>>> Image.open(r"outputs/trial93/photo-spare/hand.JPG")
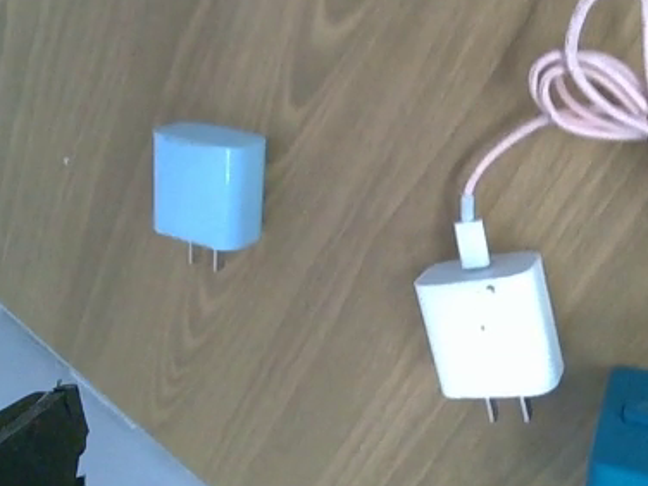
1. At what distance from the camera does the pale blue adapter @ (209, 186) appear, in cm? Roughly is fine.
26
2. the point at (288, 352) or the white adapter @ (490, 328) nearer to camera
white adapter @ (490, 328)
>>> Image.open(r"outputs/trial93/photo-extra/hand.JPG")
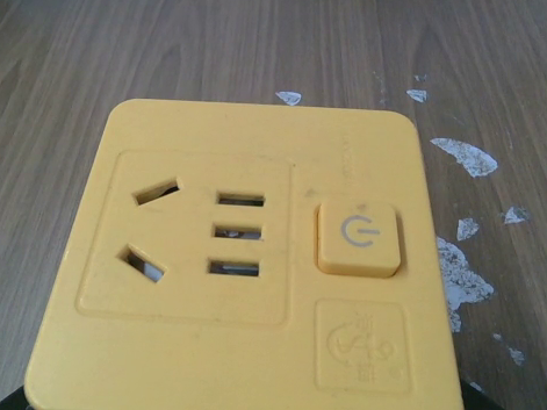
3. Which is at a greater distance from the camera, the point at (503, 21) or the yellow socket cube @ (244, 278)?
point at (503, 21)
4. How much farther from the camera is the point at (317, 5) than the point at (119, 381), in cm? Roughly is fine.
20
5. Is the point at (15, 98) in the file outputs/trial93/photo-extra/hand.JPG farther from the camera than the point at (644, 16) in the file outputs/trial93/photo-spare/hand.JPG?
yes
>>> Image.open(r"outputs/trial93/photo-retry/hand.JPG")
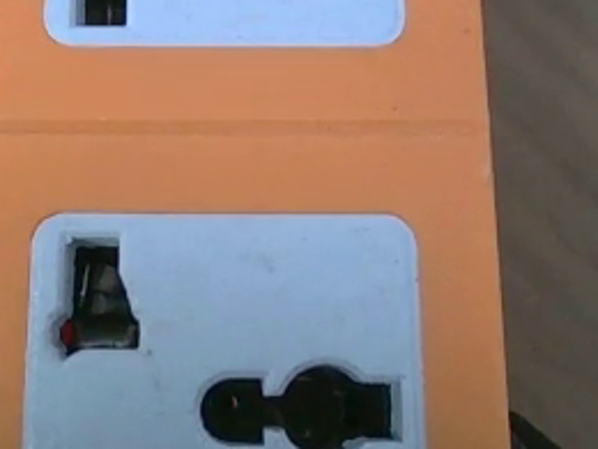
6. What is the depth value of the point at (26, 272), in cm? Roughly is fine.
8
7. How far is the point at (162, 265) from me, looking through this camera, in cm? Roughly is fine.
8
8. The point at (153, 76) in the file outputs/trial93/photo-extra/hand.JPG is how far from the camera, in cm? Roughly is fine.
24
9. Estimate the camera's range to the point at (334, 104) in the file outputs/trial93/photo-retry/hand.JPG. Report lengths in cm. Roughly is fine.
8
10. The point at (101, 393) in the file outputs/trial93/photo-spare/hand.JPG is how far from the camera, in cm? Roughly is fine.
37
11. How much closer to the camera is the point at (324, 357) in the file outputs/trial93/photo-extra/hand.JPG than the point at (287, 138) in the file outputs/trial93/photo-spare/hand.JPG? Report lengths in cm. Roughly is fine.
21
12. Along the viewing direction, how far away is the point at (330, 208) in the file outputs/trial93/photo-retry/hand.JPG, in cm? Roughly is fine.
8
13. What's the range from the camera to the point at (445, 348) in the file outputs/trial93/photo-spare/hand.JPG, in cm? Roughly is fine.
23
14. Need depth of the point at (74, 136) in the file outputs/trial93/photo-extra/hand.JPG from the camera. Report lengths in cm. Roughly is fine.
22
